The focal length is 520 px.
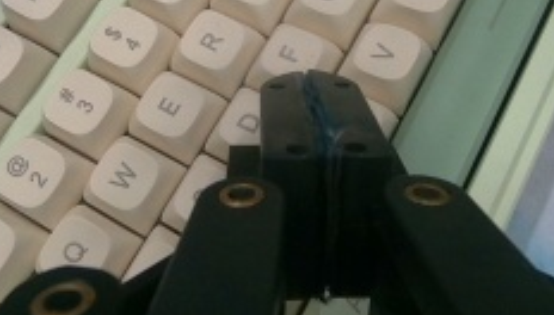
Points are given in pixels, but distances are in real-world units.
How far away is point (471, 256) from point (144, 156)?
0.246 feet

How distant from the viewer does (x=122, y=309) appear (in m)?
0.062

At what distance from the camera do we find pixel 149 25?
12.3 centimetres

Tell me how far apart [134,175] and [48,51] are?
0.043 metres

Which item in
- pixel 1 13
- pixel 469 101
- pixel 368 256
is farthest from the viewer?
pixel 1 13

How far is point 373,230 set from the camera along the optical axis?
0.276 feet

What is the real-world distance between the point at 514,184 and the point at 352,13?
0.053 metres

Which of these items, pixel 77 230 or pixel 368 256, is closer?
pixel 368 256

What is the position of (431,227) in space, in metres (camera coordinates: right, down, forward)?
(0.021, 0.010, 0.070)

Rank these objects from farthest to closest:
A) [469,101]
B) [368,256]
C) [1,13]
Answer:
1. [1,13]
2. [469,101]
3. [368,256]

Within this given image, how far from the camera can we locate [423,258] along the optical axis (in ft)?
0.213

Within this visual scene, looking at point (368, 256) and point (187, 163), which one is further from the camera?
point (187, 163)

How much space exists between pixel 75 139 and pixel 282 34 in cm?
5.3

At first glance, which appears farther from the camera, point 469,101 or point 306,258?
point 469,101

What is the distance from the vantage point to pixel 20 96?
0.126 meters

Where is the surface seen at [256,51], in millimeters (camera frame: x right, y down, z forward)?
(-5, -25, 124)

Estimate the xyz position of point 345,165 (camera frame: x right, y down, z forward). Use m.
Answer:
(0.011, 0.001, 0.082)

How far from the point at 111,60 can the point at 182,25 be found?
0.019m

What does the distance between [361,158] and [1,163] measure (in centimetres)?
8.2

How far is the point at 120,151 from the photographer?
11.6 cm

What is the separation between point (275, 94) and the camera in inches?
3.96

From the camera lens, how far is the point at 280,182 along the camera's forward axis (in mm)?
83

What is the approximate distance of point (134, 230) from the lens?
0.113 m
